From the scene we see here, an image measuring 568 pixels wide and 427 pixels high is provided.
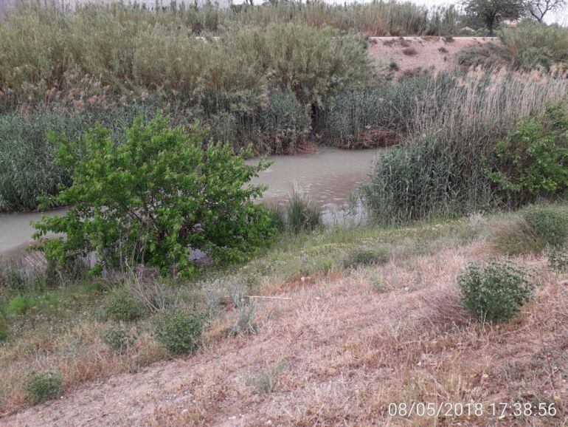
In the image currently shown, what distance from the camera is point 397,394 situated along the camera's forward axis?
304 centimetres

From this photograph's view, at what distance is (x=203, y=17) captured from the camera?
81.7 feet

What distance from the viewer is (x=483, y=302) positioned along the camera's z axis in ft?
12.2

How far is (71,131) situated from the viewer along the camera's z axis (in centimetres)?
1191

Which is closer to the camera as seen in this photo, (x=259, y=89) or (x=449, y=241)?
(x=449, y=241)

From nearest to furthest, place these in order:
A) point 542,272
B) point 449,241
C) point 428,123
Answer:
point 542,272 → point 449,241 → point 428,123

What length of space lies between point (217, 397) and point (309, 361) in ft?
2.26

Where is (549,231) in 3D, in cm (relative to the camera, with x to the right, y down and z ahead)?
(286, 19, 571)

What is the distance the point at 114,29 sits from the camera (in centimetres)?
1580

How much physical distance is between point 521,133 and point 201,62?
9.49m

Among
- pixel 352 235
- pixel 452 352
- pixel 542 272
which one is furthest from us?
pixel 352 235

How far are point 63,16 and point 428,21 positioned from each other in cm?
1988

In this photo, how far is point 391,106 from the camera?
1602 cm

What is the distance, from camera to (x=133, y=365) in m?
4.23

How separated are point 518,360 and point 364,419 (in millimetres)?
1041

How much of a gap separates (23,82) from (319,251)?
32.9 feet

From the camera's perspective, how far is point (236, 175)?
8078mm

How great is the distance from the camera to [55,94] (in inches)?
523

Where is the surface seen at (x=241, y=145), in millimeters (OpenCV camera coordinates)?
(-1177, -1873, 14719)

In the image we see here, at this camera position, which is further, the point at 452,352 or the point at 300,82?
the point at 300,82

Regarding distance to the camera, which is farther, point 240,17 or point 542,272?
point 240,17

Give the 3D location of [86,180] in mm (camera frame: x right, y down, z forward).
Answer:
(-2650, -441, 7121)

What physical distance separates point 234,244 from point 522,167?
5380mm
